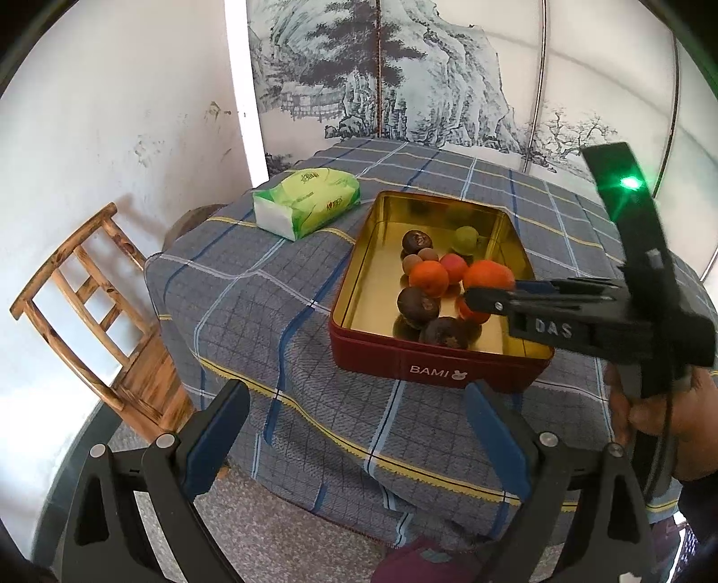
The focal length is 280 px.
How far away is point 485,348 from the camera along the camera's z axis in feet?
0.76

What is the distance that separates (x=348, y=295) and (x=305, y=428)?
0.12m

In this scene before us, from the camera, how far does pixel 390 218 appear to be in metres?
0.37

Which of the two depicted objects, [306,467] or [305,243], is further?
[305,243]

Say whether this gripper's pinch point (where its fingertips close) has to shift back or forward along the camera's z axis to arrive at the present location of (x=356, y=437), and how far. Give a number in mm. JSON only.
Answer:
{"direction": "forward", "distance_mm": 47}

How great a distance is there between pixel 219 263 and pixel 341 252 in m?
0.16

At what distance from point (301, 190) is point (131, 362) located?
2.166 ft

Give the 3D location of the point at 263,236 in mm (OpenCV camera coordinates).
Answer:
(-129, -94, 360)

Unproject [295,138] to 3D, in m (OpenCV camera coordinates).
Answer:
(-0.235, -0.632, 0.897)

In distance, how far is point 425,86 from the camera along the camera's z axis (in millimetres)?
624

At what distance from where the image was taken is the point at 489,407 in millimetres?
84

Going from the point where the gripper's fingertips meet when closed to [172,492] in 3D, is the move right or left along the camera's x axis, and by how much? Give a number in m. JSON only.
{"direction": "left", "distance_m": 0.044}

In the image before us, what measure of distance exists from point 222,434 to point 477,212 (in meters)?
0.36

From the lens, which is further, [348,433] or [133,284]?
[133,284]

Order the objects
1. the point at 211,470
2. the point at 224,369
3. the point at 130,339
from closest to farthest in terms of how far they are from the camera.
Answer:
1. the point at 211,470
2. the point at 224,369
3. the point at 130,339

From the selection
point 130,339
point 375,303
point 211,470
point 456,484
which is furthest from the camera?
point 130,339

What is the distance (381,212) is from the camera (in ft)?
1.18

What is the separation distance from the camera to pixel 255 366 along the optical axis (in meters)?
0.23

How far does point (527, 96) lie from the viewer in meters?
0.52

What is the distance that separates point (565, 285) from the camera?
170mm

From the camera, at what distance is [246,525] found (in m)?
0.55

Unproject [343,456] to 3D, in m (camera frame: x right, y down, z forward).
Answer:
(-0.010, 0.116, 0.188)

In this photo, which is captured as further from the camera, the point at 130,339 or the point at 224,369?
the point at 130,339

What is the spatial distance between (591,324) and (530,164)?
0.86 meters

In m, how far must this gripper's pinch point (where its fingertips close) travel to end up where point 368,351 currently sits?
0.06

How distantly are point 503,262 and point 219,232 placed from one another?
0.41m

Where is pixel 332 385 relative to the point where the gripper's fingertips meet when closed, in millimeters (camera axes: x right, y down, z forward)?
(-19, 27, 76)
